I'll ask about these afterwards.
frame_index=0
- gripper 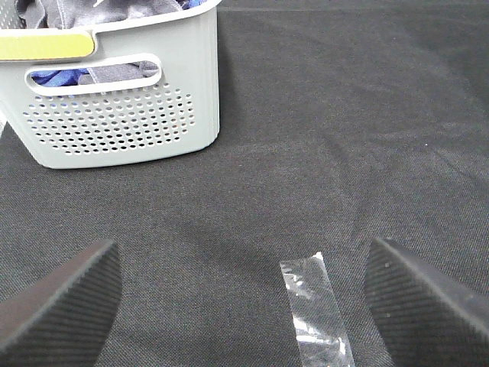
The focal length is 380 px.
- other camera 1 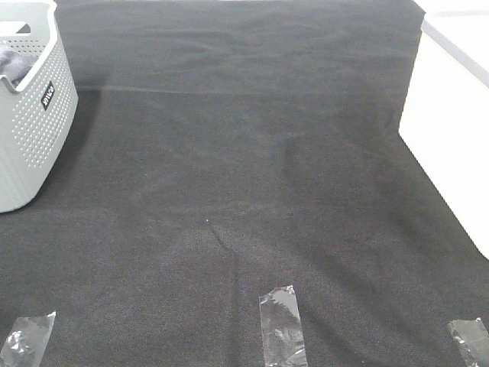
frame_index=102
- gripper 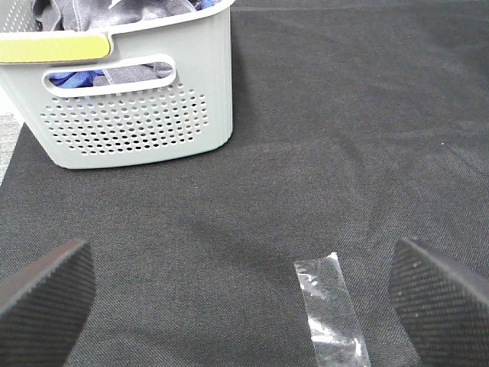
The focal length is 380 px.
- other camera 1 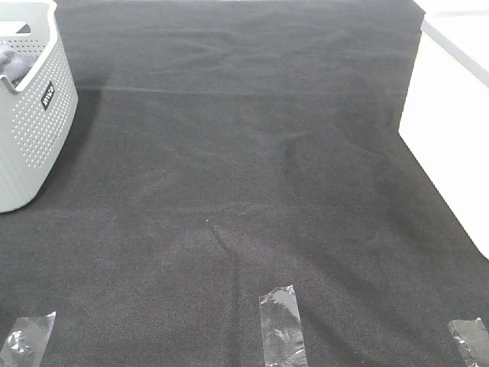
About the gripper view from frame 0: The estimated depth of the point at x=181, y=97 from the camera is 39.7 cm.
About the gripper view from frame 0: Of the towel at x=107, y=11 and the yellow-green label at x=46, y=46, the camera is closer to the yellow-green label.
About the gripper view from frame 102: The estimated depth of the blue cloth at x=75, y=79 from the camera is 41.6 cm.
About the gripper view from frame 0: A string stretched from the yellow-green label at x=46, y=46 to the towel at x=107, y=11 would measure 18.1 cm.
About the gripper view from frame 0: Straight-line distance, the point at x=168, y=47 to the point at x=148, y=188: 17.2 cm.
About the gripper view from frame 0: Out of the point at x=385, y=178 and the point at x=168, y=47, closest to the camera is the point at x=168, y=47.
